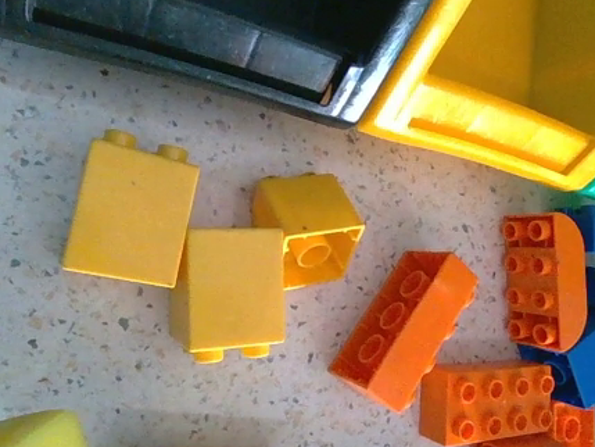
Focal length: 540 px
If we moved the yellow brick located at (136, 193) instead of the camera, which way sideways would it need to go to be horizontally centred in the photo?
Right.
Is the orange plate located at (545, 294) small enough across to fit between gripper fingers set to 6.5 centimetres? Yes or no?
Yes.
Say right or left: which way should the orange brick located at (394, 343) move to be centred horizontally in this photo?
Left.
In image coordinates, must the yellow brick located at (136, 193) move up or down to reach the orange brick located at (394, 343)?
Down.
